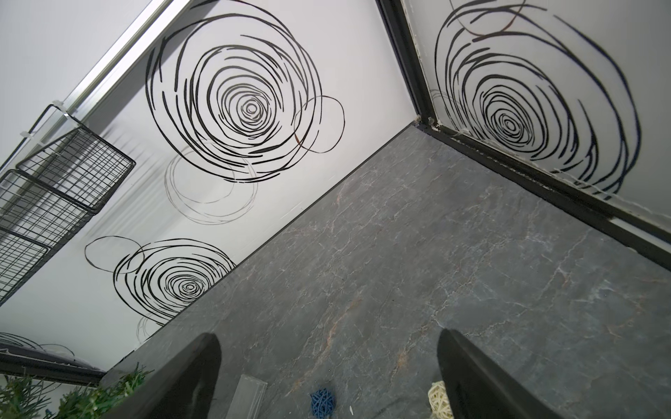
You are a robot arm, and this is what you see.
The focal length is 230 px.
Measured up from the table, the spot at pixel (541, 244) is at zero centimetres.
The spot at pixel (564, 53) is thirteen centimetres above the table.
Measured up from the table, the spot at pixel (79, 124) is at thirty-nine centimetres.
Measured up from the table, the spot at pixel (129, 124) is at thirty-five centimetres.
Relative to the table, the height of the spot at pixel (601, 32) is fifteen centimetres.
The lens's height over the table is thirty-two centimetres.
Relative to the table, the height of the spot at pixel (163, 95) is thirty-four centimetres.
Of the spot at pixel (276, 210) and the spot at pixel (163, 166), the spot at pixel (276, 210) is lower.
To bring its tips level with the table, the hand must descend twenty-three centimetres.
